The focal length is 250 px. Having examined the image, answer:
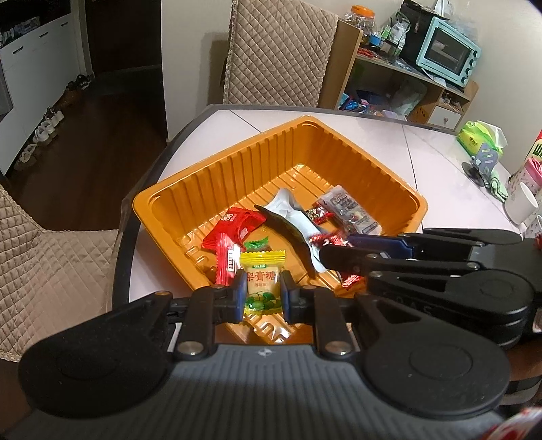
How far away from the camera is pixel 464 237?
0.143 m

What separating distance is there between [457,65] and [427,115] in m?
0.387

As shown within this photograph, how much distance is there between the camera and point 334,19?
784 millimetres

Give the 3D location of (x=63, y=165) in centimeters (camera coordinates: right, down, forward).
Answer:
(-133.3, -32.5, 125.8)

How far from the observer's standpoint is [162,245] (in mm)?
192

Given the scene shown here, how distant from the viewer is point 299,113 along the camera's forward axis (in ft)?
1.589

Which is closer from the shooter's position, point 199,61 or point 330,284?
point 330,284

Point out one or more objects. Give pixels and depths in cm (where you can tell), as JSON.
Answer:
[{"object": "white pouch", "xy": [291, 220], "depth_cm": 28.0}, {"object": "yellow candy packet", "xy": [263, 284], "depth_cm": 15.4}, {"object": "orange tray", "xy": [237, 162], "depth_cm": 28.4}, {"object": "tissue pack", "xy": [481, 135]}]

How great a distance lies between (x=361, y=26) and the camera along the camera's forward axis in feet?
2.758

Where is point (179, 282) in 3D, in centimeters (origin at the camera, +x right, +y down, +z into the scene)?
(-8.8, 7.0, 24.4)

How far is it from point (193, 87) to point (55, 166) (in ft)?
3.578

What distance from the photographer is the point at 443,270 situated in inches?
4.11

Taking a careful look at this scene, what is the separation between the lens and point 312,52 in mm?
895

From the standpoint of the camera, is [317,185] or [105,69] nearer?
[317,185]

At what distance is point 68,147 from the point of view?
53.68 inches

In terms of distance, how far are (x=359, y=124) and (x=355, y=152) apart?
0.234 meters

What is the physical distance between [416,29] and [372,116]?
82.3 centimetres

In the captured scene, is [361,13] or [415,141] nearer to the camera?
[415,141]
